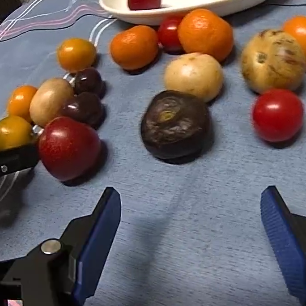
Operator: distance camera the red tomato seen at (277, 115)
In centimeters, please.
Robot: roughly 14.3 centimeters
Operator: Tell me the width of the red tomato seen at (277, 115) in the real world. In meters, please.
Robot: roughly 0.030 meters
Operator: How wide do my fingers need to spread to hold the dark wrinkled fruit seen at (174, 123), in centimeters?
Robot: roughly 4.4 centimeters
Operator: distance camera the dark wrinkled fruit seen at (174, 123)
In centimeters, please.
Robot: roughly 15.7 centimeters
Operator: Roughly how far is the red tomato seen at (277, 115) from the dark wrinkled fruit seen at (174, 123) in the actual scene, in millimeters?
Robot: roughly 58 millimeters
